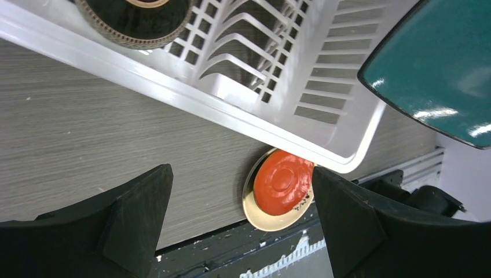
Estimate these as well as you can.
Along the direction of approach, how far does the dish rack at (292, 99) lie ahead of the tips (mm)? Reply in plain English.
The fingertips would draw even with the dish rack at (292, 99) after a forward move of 204 mm.
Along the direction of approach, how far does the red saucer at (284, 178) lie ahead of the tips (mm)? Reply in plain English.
The fingertips would draw even with the red saucer at (284, 178) after a forward move of 133 mm.
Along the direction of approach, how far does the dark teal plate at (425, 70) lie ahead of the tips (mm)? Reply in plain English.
The fingertips would draw even with the dark teal plate at (425, 70) after a forward move of 71 mm.
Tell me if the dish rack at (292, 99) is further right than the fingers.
yes
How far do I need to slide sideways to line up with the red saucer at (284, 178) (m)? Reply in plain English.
Lining my fingers up with the red saucer at (284, 178) takes a sideways move of 0.066 m right.
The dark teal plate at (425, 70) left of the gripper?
no
